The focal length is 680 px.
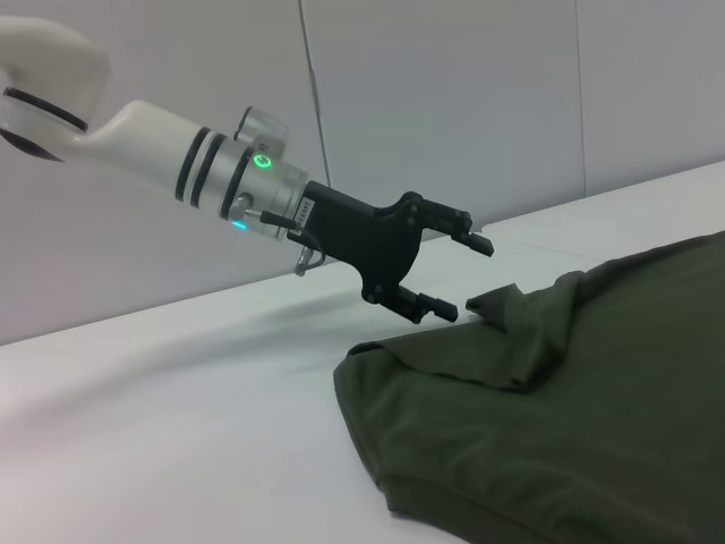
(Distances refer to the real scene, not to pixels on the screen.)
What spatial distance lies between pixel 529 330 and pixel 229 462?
0.24 metres

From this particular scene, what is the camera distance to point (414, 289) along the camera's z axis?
69.3 cm

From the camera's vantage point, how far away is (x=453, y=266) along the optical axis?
2.472 ft

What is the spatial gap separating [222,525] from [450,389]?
16.8 cm

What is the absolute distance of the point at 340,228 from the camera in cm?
51.9

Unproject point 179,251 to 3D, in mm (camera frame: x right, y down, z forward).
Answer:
(-212, -25, 768)

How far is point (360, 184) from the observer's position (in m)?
0.84

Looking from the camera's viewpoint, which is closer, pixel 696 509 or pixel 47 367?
pixel 696 509

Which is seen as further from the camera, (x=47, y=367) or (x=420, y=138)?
(x=420, y=138)

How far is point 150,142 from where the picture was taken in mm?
488

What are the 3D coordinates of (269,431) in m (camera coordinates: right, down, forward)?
(-0.066, 0.104, 0.453)

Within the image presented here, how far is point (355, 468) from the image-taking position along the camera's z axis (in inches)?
15.58

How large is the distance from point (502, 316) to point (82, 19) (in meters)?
0.50

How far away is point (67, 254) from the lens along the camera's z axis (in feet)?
2.37

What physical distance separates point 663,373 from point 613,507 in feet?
0.51

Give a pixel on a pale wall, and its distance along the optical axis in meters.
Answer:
(453, 92), 0.868 meters

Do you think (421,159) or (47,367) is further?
(421,159)

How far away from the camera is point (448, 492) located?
0.34 m

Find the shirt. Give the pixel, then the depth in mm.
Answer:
(566, 397), 421 mm
